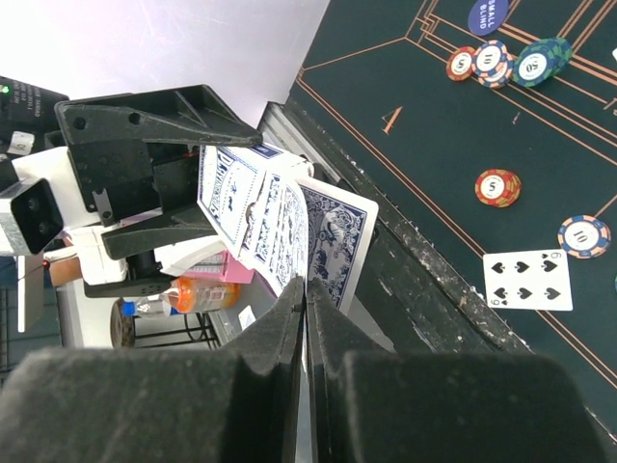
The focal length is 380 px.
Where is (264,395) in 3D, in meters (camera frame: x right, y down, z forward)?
(-0.005, 0.020, 0.046)

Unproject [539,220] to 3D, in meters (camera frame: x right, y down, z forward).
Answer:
(0.251, -0.016, 0.407)

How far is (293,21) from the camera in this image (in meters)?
0.702

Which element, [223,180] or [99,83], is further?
[99,83]

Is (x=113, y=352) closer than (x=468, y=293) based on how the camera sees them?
Yes

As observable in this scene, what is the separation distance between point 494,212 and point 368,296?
0.768 feet

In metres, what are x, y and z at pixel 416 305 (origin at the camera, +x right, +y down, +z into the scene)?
(0.153, 0.099, 0.534)

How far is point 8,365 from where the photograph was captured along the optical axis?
192.1 centimetres

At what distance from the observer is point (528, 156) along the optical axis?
416 mm

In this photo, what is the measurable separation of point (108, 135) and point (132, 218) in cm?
9.6

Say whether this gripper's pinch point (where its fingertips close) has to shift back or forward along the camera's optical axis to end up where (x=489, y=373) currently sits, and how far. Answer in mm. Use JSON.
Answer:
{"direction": "back", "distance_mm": 116}

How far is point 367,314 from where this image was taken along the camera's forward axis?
0.603m

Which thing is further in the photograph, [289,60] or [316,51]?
[289,60]

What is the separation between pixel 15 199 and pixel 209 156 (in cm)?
12.0

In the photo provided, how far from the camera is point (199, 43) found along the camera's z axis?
655 mm

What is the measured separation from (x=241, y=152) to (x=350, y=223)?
0.337 ft

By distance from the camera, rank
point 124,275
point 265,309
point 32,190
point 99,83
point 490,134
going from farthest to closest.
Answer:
point 265,309 > point 99,83 > point 124,275 > point 490,134 > point 32,190

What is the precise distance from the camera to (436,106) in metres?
0.505

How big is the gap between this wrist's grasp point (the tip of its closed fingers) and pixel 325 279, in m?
0.037

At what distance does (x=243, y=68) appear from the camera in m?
0.723

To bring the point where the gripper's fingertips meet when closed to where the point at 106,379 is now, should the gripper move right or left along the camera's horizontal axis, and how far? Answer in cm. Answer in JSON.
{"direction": "left", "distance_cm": 1.6}

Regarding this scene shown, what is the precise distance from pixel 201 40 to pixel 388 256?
48.7 cm

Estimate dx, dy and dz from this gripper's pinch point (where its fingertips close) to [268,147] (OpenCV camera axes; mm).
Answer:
(-24, -75, 88)

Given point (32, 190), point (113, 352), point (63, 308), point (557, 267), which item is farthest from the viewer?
point (63, 308)

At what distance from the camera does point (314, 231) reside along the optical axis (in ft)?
0.627

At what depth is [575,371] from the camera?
38.2 centimetres

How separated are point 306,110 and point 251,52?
0.488ft
